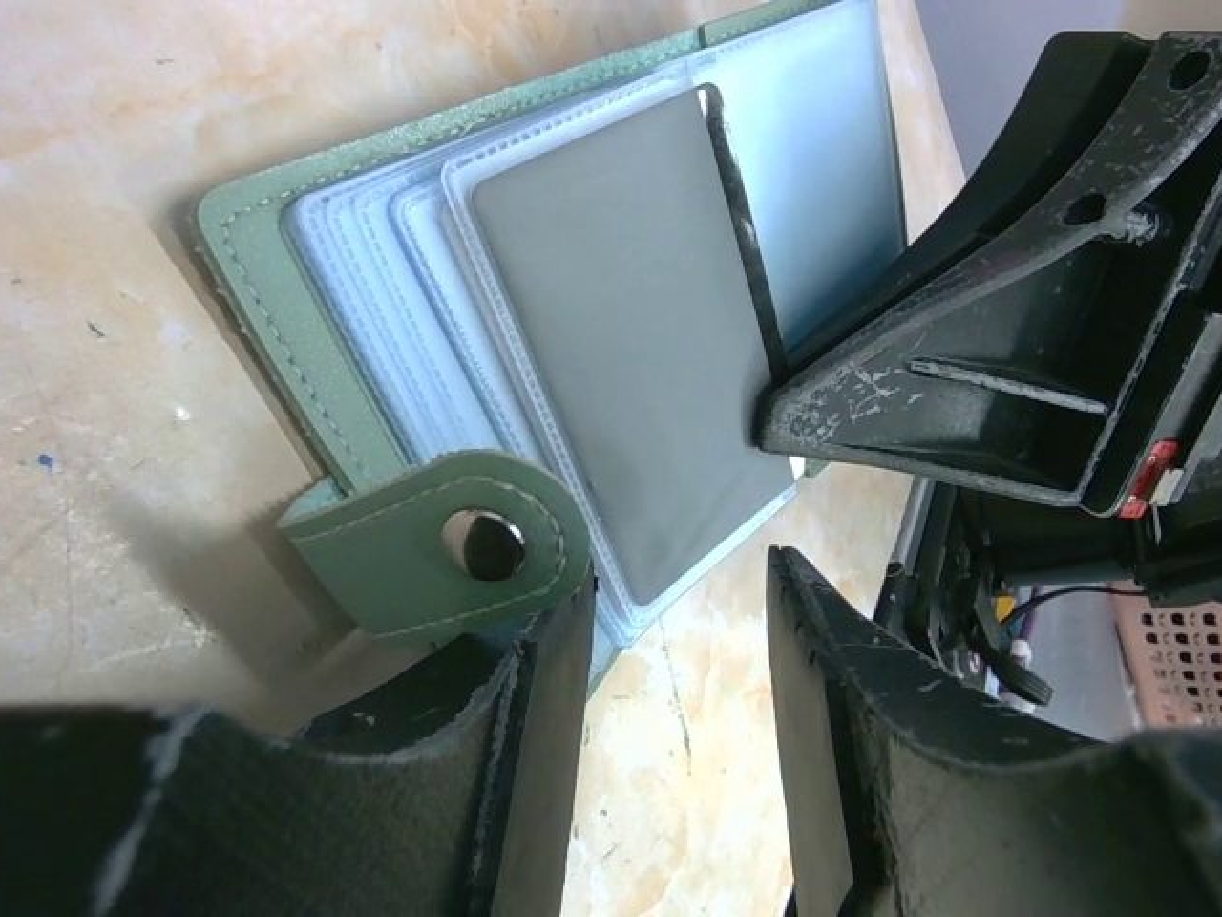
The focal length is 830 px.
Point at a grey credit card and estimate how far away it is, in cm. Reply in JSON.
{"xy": [604, 218], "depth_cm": 14.5}
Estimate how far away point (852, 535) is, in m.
0.285
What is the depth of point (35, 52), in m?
0.096
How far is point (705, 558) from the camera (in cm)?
17.6
